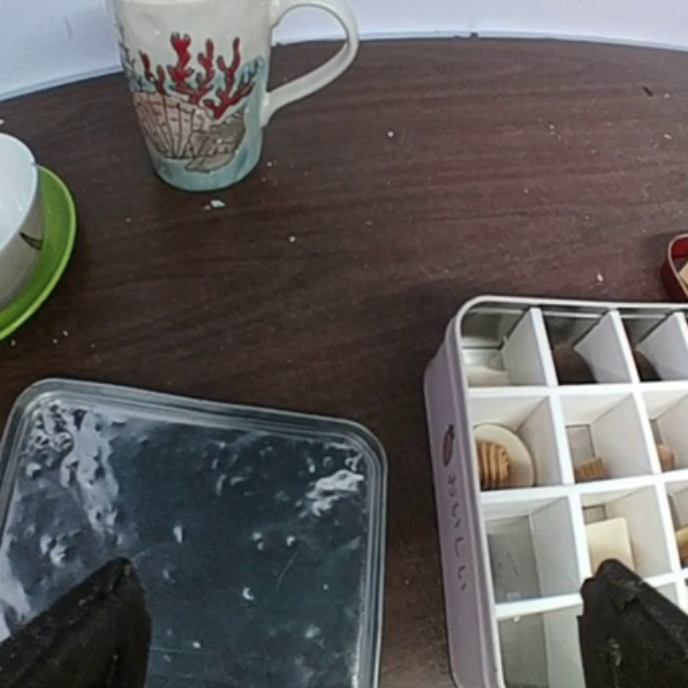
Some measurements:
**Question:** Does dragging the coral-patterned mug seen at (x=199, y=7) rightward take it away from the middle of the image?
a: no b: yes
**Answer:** a

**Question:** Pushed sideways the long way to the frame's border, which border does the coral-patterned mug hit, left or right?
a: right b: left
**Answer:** a

